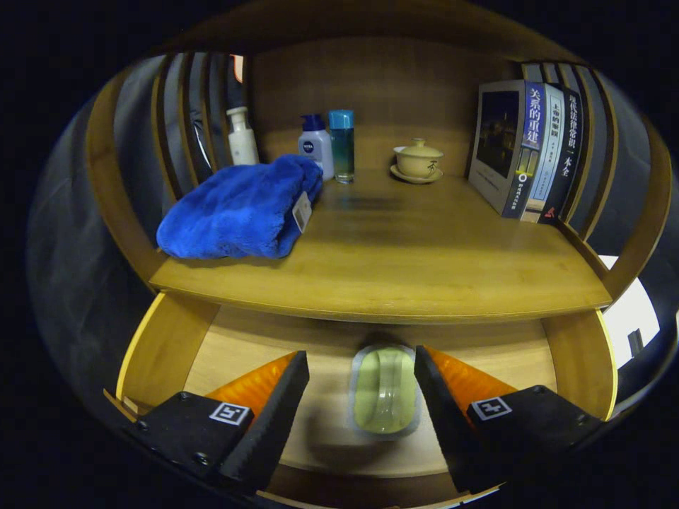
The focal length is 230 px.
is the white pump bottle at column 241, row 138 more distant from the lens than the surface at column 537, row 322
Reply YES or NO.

YES

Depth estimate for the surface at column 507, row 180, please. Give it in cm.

Somewhere near 23.7 centimetres.

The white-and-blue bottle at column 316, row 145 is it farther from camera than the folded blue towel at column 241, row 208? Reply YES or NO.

YES

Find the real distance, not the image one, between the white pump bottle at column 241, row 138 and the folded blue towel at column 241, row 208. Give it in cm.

My estimate is 21.5 centimetres.

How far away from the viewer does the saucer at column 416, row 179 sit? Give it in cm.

About 34.4 centimetres.

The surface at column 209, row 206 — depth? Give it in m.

It's 0.226 metres away.

